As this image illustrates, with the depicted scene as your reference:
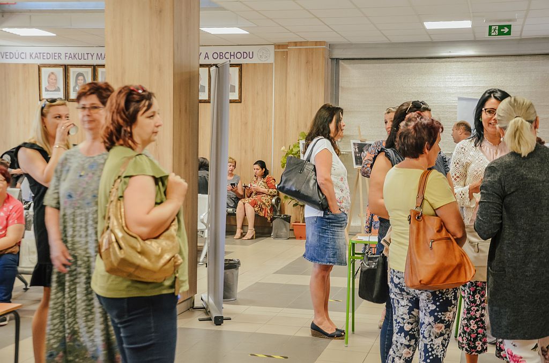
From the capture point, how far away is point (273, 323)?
500 centimetres

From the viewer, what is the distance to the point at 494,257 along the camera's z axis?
8.65ft

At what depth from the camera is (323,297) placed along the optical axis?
177 inches

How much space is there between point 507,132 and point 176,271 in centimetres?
152

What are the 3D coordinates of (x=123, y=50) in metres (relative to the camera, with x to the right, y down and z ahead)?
(-1.26, -1.10, 5.03)

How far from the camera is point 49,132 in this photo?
355 cm

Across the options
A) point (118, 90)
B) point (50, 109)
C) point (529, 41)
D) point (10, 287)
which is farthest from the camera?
point (529, 41)

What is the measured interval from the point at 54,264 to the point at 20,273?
407 centimetres

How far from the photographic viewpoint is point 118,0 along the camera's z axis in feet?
16.6

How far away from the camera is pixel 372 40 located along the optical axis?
10.7 meters

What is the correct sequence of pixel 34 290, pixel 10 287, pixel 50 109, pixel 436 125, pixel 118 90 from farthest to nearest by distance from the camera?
pixel 34 290 > pixel 10 287 > pixel 50 109 > pixel 436 125 > pixel 118 90

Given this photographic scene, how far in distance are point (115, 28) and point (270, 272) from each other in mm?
3544

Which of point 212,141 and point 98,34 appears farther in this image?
point 98,34

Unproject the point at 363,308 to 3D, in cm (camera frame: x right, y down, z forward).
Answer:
(82, 117, 551)

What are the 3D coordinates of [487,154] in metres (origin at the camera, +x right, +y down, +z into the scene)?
(1.32, -0.16, 3.71)

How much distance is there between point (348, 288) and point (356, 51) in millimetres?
7463

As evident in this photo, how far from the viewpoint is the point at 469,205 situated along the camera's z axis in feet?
12.1

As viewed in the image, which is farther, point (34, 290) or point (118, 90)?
point (34, 290)

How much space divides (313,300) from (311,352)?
0.41 meters

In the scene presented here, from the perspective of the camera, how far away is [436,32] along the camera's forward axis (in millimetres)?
9852

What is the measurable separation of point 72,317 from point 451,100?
9.24m

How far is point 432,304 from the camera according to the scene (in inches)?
107
